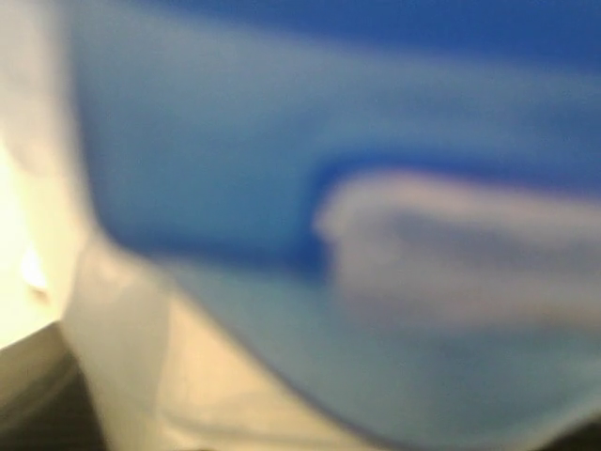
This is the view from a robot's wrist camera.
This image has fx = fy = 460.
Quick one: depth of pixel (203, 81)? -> 260 mm
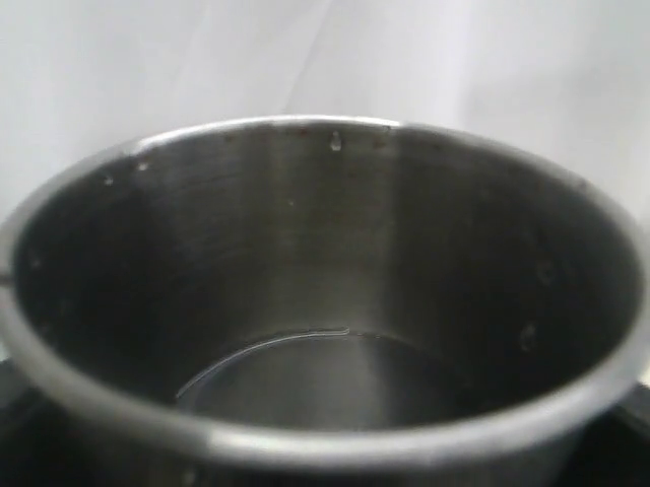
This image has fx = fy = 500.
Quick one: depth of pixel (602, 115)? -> 296 mm
